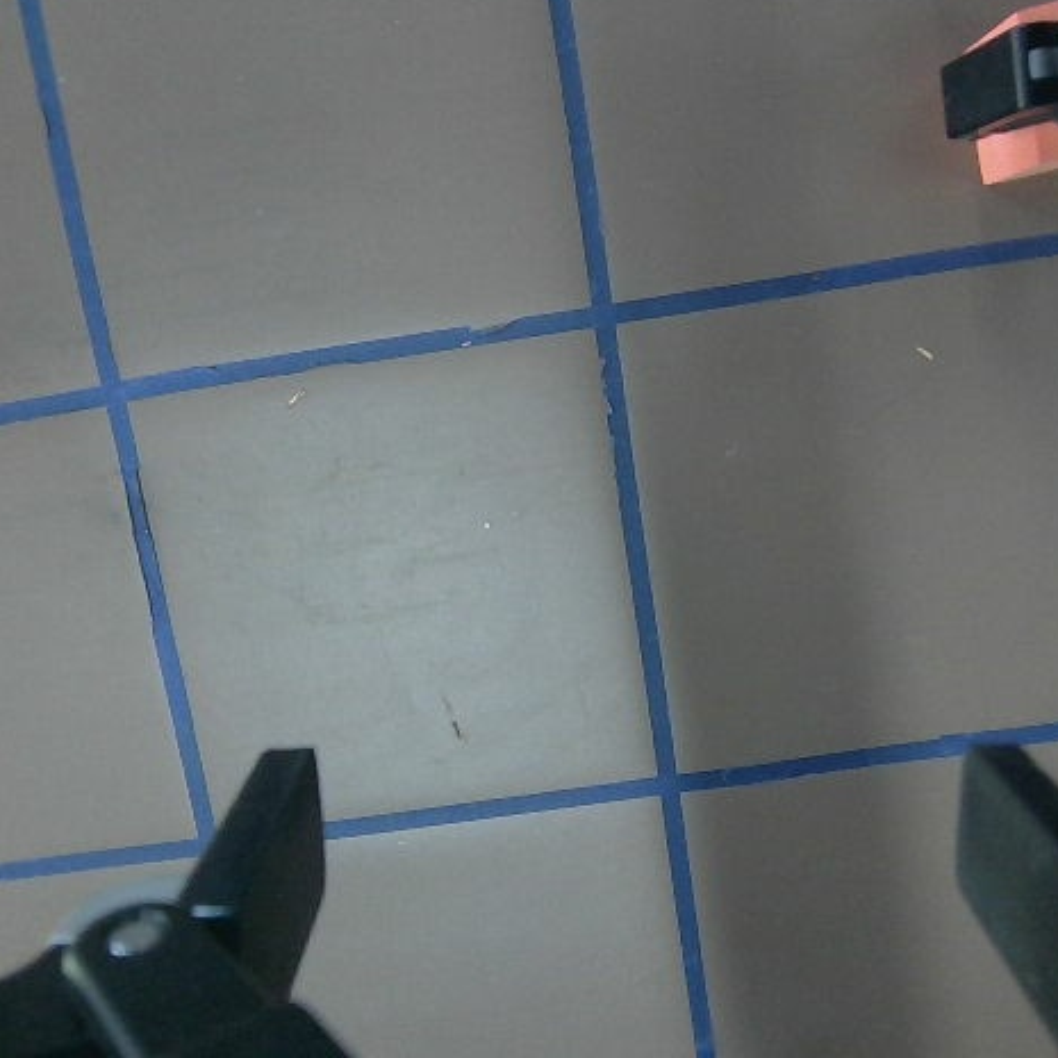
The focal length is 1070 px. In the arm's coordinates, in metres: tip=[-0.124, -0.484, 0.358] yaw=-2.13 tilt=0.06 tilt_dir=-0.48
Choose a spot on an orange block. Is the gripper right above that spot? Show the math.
Orange block: at (1036, 149)
Spot straight below the gripper: (608, 481)
Error right in the image ~ 0.177 m
Error up in the image ~ 0.143 m
Image right, in the arm's axes = (cos(yaw), sin(yaw)) = (cos(-2.13), sin(-2.13)) = (-0.531, -0.848)
Image up, in the arm's axes = (-sin(yaw), cos(yaw)) = (0.848, -0.531)
Move = error right * image right + error up * image up = 0.177 * (-0.531, -0.848) + 0.143 * (0.848, -0.531) = (0.027, -0.226) m
Target = tip + move = (-0.124, -0.484) + (0.027, -0.226) = (-0.097, -0.710) m
Distance to move = sqrt(0.027**2 + (-0.226)**2) = 0.228 m
Lined up (within 0.02 m)? 0.228 >= 0.02, so no
